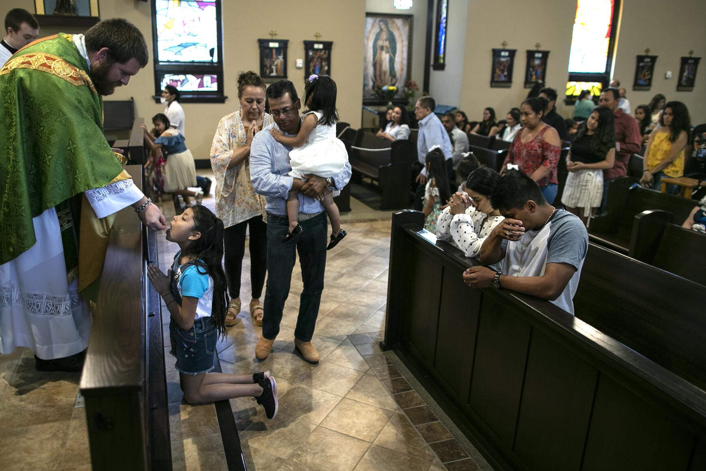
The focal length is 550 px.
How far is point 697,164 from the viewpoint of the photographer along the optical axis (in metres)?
6.66

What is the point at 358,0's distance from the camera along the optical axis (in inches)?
448

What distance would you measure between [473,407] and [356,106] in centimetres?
987

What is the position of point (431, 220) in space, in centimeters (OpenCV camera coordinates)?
(65, -13, 453)

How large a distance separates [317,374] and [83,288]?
1.46 m

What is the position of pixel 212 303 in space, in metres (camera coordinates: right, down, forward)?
(-0.68, 0.33, 2.63)

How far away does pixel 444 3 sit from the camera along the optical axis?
13217 millimetres

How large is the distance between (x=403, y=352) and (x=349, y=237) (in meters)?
2.96

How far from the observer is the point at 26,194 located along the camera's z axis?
2.35m

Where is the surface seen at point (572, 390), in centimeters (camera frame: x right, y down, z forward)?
(85, 60, 216)

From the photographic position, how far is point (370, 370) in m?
3.49

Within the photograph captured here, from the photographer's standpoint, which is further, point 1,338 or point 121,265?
point 1,338

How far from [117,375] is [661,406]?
5.22 feet

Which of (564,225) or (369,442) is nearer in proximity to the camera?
(564,225)

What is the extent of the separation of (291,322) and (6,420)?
196 centimetres

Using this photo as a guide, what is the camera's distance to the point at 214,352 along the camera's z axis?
272 cm

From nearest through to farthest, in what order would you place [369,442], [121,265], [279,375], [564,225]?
1. [121,265]
2. [564,225]
3. [369,442]
4. [279,375]

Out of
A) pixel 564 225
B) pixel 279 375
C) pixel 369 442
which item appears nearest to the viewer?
pixel 564 225

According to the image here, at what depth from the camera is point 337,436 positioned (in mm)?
2815

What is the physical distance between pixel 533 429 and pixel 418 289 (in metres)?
1.28

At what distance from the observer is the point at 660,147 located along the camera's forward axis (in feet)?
20.2

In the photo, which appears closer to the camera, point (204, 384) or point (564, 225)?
point (564, 225)

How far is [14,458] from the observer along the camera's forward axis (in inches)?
93.4
